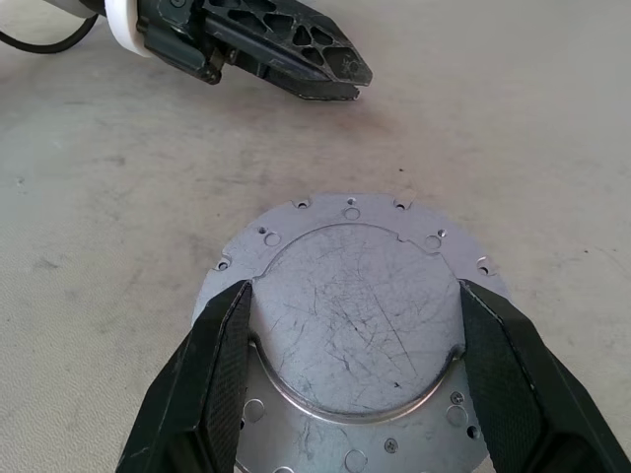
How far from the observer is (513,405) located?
0.071 meters

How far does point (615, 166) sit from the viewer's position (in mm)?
174

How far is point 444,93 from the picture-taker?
8.15 inches

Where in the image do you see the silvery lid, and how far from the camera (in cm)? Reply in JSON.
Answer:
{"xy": [360, 326], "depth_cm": 10.0}

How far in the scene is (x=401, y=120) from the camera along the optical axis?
193 mm

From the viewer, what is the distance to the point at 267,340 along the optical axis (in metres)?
0.099

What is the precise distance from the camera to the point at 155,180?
0.559 feet

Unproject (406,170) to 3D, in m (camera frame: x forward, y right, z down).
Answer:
(0.173, 0.043, -0.028)

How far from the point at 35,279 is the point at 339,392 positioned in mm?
121

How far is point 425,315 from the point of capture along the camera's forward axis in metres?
0.100

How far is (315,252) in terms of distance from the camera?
0.367ft

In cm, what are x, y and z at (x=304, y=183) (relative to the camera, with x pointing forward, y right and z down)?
(16.9, -0.3, -2.2)

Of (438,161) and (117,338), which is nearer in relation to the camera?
(117,338)

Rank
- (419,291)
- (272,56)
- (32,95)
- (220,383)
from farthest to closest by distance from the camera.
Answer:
(32,95) → (272,56) → (419,291) → (220,383)

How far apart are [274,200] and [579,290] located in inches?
4.61

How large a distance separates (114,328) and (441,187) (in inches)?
5.37

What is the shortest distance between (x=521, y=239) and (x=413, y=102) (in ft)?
0.301

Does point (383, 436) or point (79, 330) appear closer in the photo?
point (383, 436)
